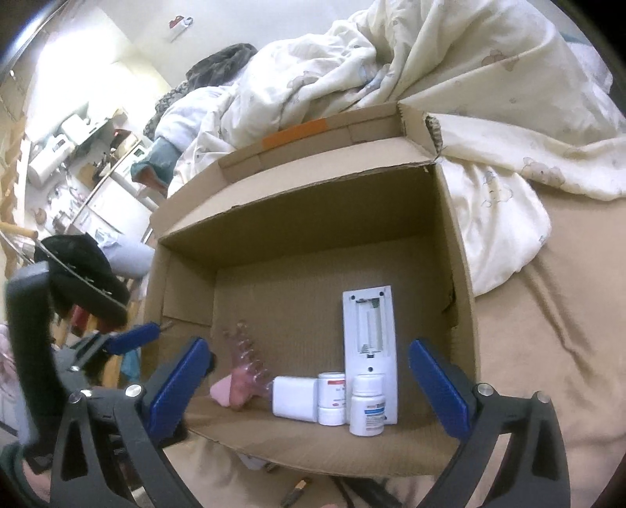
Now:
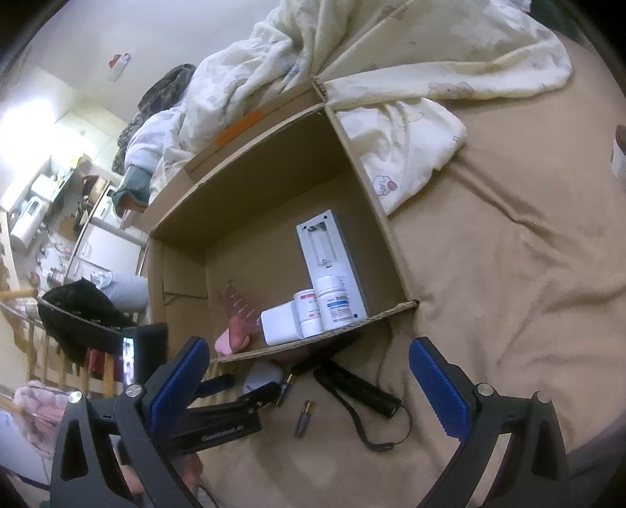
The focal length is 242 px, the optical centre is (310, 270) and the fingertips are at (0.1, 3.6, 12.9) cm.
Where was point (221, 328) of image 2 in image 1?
[221, 373]
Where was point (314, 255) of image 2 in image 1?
[356, 336]
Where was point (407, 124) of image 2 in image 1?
[497, 202]
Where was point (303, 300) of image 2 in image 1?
[330, 385]
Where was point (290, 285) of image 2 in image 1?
[316, 355]
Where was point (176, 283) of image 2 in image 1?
[178, 305]
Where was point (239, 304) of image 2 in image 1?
[249, 355]
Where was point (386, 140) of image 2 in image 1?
[467, 211]
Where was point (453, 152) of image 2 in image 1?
[535, 255]
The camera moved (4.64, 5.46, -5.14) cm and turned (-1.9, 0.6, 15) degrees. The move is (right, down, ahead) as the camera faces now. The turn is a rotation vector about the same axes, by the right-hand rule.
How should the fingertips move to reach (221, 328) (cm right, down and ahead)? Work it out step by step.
Same point in image 1: (221, 373)
Lens distortion: too large to triangulate
Estimated depth ≈ 32.3 cm
Right of the camera ≈ -12.9 cm
Down from the camera ≈ 8.3 cm
Offset = (right, down, depth) - fingertips = (-12.9, 8.3, 32.3) - (0.1, 3.6, 12.9) = (-13.0, 4.7, 19.4) cm
Between the fingers? no
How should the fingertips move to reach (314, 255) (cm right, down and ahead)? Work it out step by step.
Same point in image 1: (356, 336)
Lens distortion: small
Corrected for the turn = (356, 336) rotated by (1.9, -0.6, -15) degrees = (367, 314)
Disparity in y = 314 - 255 = 59 px
Pixels from centre = 314 - 270 = 44 px
Depth = (focal length · move down - pixels from centre · move ahead) / disparity = (242 · 5.46 - 44 · (-5.14)) / 59 = (1321.32 - (-226.16)) / 59 = 1547.48 / 59 = 26.2 cm
Right of the camera = (x - centre x) · depth / focal length = (314 - 310) · 26.2 / 242 = 0.4 cm
Down from the camera = (y - centre y) · depth / focal length = (255 - 270) · 26.2 / 242 = -1.6 cm
Offset = (right, down, depth) - fingertips = (0.4, -1.6, 26.2) - (0.1, 3.6, 12.9) = (0.3, -5.2, 13.3) cm
Between the fingers? no
